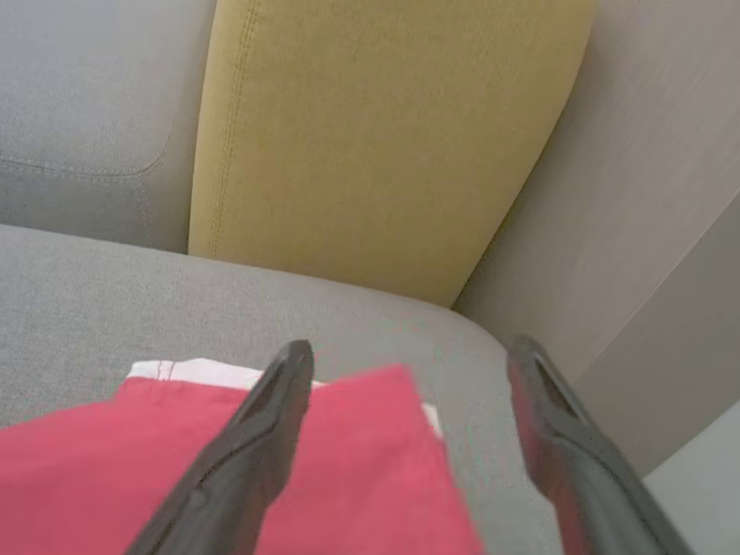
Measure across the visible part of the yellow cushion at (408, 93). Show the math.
True size ≈ 29.7 cm
Edges: (209, 54), (553, 122)
Apparent size = √((553 - 209)² + (122 - 54)²) = 351 px
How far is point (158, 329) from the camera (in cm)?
29.9
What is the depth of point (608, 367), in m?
0.413
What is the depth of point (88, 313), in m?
0.289
